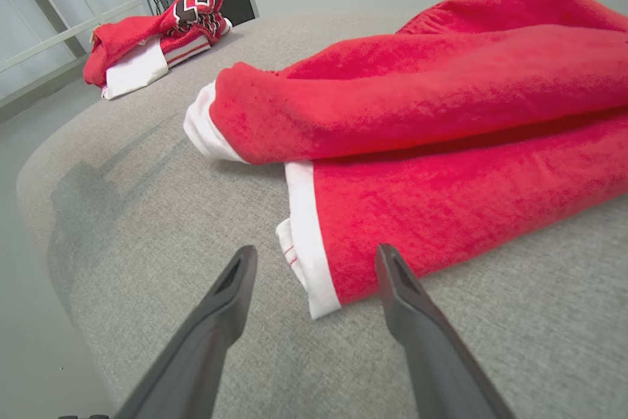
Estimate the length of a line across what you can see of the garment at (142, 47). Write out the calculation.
True span ≈ 20.0 cm
Opposite edges: (83, 72), (221, 14)
Span in the image = √((221 − 83)² + (72 − 14)²) = 150 px
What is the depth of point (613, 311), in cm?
9.2
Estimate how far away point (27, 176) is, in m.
0.315
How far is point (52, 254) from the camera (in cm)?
21.7
